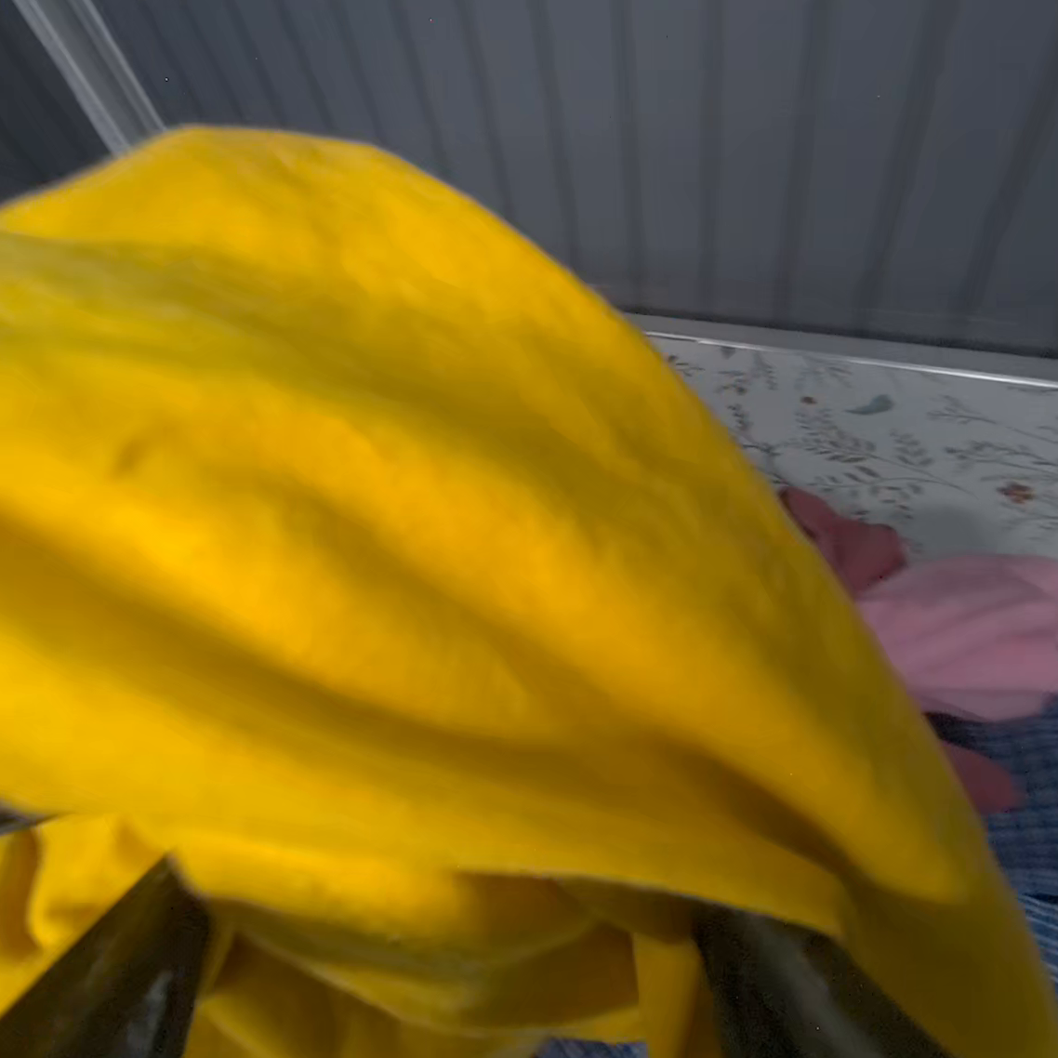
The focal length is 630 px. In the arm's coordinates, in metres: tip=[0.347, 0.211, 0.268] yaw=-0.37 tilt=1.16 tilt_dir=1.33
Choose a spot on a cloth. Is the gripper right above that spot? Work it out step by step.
Cloth: at (183, 509)
Spot straight below the gripper: (608, 1000)
Gap right in the image ≈ -0.006 m
Gap up in the image ≈ 0.017 m
Image right, in the arm's axes = (cos(yaw), sin(yaw)) = (cos(-0.37), sin(-0.37)) = (0.932, -0.362)
Image up, in the arm's axes = (-sin(yaw), cos(yaw)) = (0.362, 0.932)
Move = gap right × image right + gap up × image up = -0.006 × (0.932, -0.362) + 0.017 × (0.362, 0.932) = (0.001, 0.018) m
New position = tip + move = (0.347, 0.211) + (0.001, 0.018) = (0.348, 0.229) m
Distance to move = √(0.001² + 0.018²) = 0.018 m
Lined up (within 0.02 m)? 0.018 < 0.02, so yes
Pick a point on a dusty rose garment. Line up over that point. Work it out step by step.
Dusty rose garment: at (970, 621)
Spot straight below the gripper: (608, 1000)
Gap right in the image ≈ 0.149 m
Gap up in the image ≈ 0.090 m
Image right, in the arm's axes = (cos(yaw), sin(yaw)) = (cos(-0.37), sin(-0.37)) = (0.932, -0.362)
Image up, in the arm's axes = (-sin(yaw), cos(yaw)) = (0.362, 0.932)
Move = gap right × image right + gap up × image up = 0.149 × (0.932, -0.362) + 0.090 × (0.362, 0.932) = (0.171, 0.030) m
New position = tip + move = (0.347, 0.211) + (0.171, 0.030) = (0.518, 0.241) m
Distance to move = √(0.171² + 0.030²) = 0.174 m
Lined up before the move (within 0.02 m)? 0.174 ≥ 0.02, so no
